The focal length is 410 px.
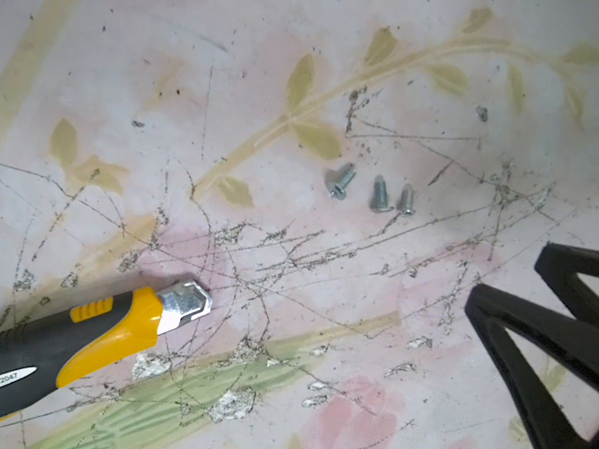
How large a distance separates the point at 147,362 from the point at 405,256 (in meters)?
0.155

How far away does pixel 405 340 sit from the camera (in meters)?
0.259

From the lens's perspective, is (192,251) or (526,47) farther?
(526,47)

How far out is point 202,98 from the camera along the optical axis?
198mm

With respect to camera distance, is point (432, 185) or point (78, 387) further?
point (432, 185)

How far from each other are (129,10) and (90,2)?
0.016m

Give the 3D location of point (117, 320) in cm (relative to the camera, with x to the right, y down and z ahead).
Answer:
(-8.5, 4.2, 18.3)

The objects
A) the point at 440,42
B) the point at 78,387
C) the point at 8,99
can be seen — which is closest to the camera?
the point at 8,99

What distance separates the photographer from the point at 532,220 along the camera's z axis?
0.897ft

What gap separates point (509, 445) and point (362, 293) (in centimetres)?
16.7

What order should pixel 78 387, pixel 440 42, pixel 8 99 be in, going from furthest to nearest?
1. pixel 440 42
2. pixel 78 387
3. pixel 8 99

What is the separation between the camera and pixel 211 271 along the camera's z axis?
0.212 meters

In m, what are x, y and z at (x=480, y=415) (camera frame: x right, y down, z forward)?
(0.121, 0.122, 0.289)

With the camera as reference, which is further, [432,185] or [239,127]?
[432,185]

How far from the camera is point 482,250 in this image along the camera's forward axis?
265 mm

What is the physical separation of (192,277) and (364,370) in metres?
0.118

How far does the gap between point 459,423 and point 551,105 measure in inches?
7.65

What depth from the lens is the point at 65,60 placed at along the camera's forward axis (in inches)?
6.92

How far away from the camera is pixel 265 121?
0.209 meters

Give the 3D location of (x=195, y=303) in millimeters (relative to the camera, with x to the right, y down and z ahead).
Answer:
(-54, 38, 205)

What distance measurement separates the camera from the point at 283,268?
0.225 m

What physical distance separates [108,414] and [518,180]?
0.870 feet

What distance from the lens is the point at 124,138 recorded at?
189 millimetres
